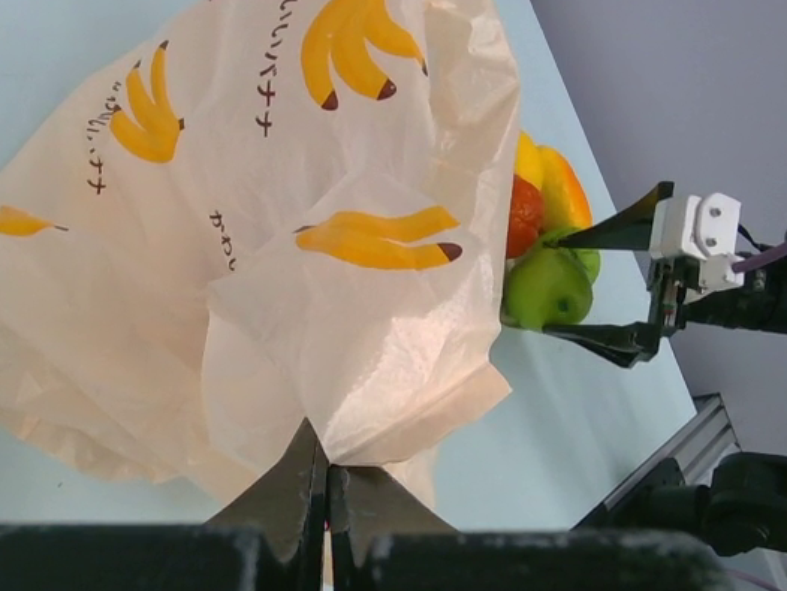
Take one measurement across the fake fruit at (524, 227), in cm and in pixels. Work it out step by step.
True span ≈ 6.3 cm
Opposite edges: (522, 253), (530, 183)
Span in pixels = sqrt((530 - 522)^2 + (253 - 183)^2) = 70 px
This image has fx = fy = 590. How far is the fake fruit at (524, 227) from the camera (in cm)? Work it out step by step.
Distance = focal length * true span / span in pixels = 590 * 6.3 / 70 = 53.1 cm
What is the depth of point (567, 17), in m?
0.866
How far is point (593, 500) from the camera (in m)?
0.605
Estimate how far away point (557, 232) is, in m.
0.582
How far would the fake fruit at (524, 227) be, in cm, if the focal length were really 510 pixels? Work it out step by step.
Distance = focal length * true span / span in pixels = 510 * 6.3 / 70 = 45.9 cm
